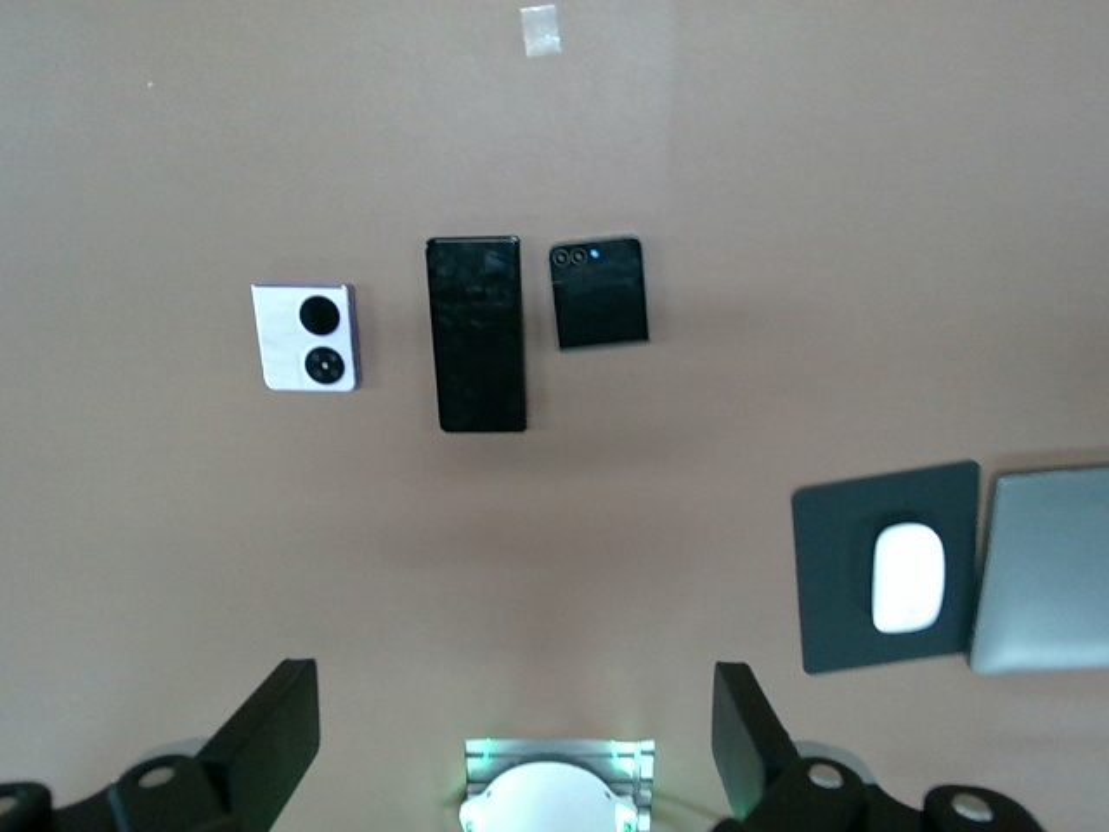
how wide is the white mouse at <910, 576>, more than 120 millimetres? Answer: No
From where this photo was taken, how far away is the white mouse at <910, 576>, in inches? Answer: 23.4 inches
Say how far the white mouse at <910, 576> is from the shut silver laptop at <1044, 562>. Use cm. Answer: 12.4 centimetres
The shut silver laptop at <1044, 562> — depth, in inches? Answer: 23.6 inches
